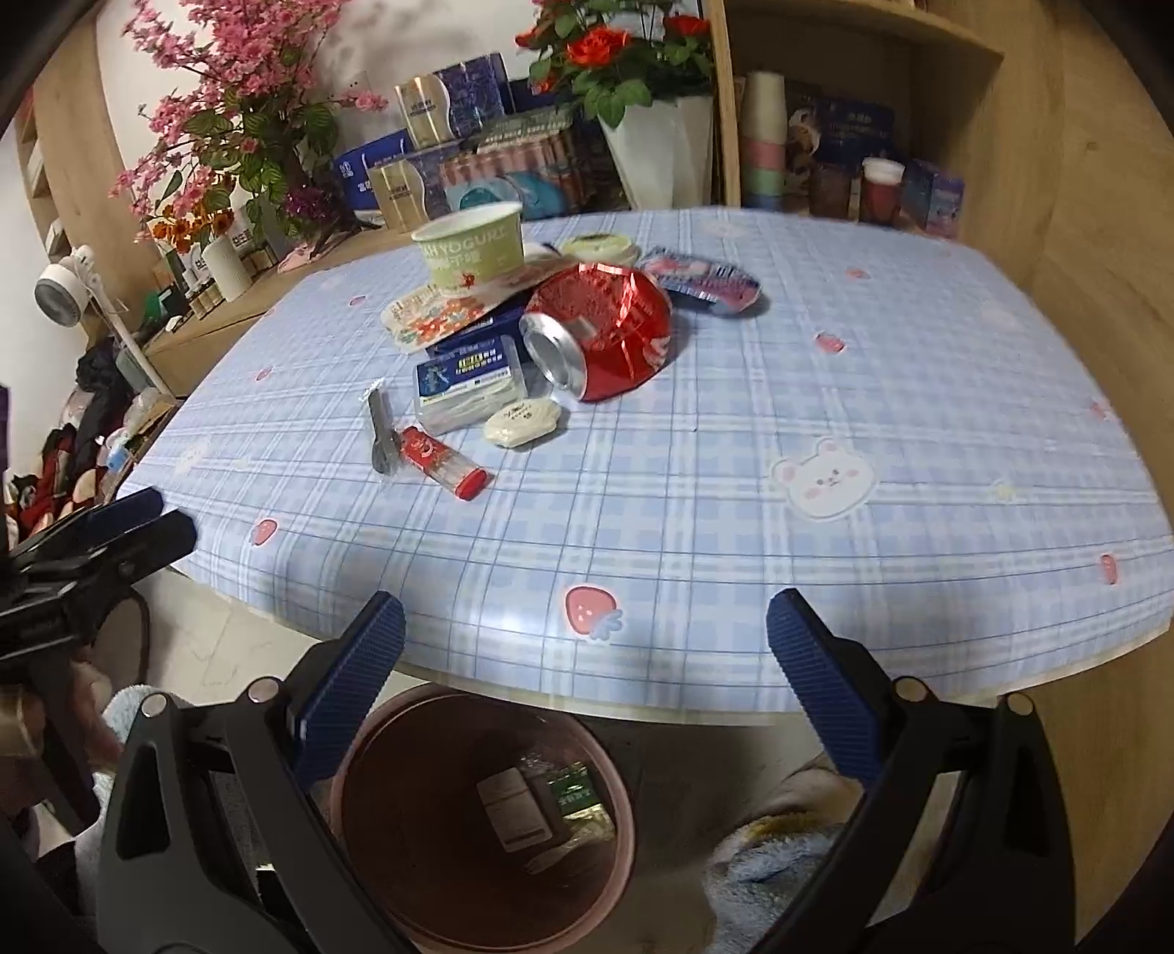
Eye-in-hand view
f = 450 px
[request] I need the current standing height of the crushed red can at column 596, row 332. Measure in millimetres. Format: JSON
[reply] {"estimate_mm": 61}
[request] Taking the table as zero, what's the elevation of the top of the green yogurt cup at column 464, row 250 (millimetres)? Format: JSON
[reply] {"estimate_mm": 117}
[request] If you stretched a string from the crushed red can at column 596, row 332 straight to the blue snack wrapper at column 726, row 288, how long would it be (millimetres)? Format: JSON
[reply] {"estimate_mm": 130}
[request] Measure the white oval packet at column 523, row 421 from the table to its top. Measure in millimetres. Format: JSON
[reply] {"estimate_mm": 16}
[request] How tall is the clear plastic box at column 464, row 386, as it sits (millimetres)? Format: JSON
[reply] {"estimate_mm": 34}
